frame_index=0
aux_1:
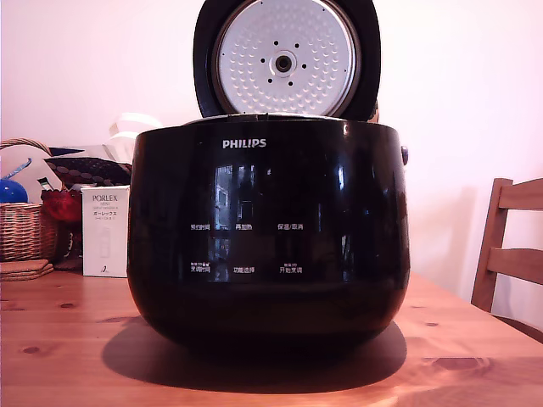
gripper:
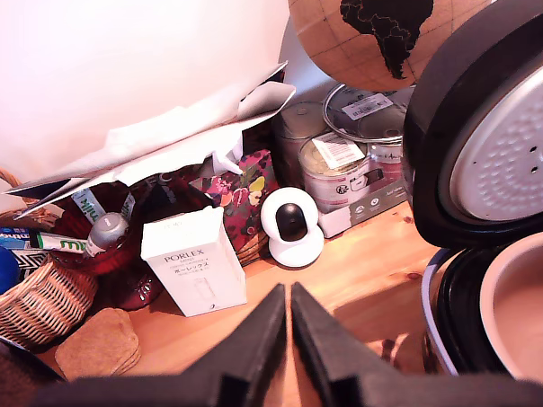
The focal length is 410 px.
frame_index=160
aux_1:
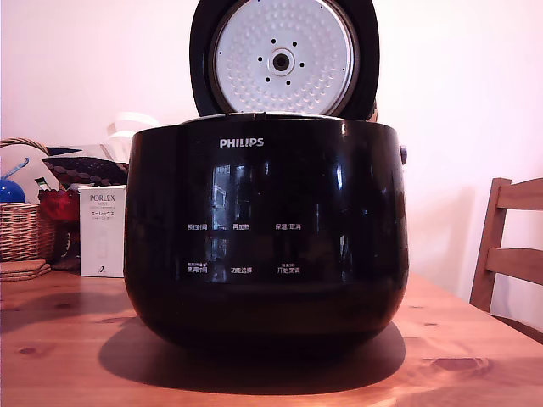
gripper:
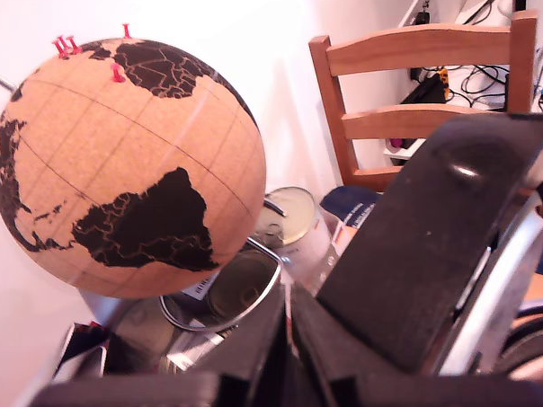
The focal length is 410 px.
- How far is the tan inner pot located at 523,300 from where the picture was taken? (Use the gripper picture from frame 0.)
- The camera is 0.35 m from the tan inner pot located at 523,300.
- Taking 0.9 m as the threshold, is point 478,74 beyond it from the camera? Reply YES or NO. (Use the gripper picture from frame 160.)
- YES
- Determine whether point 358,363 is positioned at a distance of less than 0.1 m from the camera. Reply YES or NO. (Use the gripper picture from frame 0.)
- YES
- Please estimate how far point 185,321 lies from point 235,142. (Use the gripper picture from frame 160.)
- Best guess: 0.25 m.
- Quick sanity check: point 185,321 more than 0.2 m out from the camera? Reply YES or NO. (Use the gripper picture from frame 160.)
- YES
